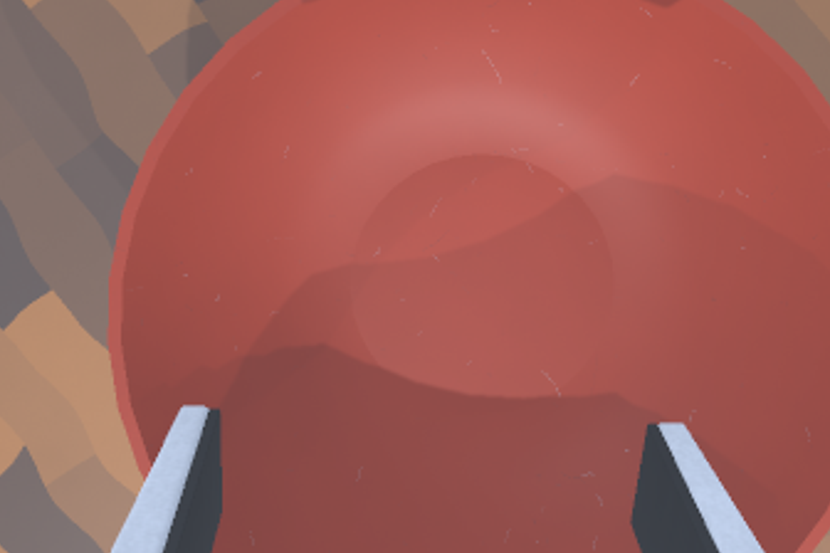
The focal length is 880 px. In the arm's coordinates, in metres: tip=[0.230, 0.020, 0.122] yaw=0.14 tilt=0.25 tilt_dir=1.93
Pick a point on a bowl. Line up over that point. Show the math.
Bowl: pixel (497, 304)
Where the gripper would land: (429, 291)
Gap right in the picture: about 0.019 m
Gap up in the picture: about -0.003 m
Picture right, in the arm's axes = (cos(yaw), sin(yaw)) = (cos(0.14), sin(0.14)) = (0.990, 0.140)
Picture up, in the arm's axes = (-sin(yaw), cos(yaw)) = (-0.140, 0.990)
Move = gap right * picture right + gap up * picture up = 0.019 * (0.990, 0.140) + (-0.003) * (-0.140, 0.990) = (0.019, 0.000) m
New position = tip + move = (0.230, 0.020) + (0.019, 0.000) = (0.249, 0.020) m
Distance to move = sqrt(0.019^2 + 0.000^2) = 0.019 m
Lined up already (within 0.02 m)? 0.019 < 0.02, so yes
